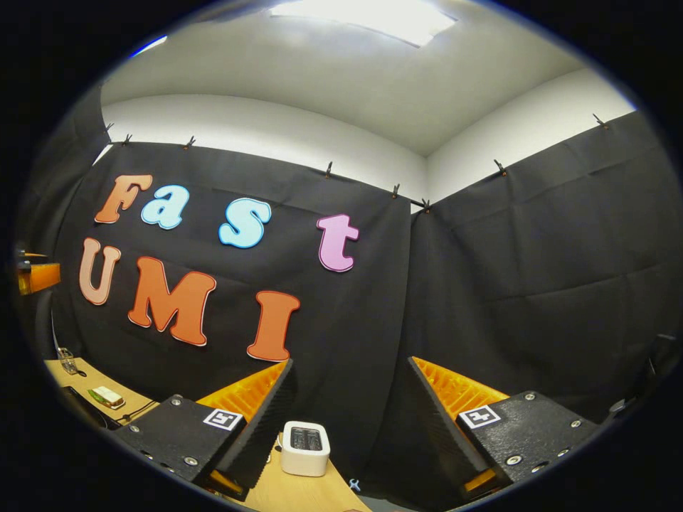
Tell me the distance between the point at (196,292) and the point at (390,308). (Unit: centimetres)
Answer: around 70.6 centimeters
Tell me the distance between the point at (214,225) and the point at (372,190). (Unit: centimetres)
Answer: around 70.8 centimeters
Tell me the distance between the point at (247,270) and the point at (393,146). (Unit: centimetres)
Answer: around 207.8 centimeters
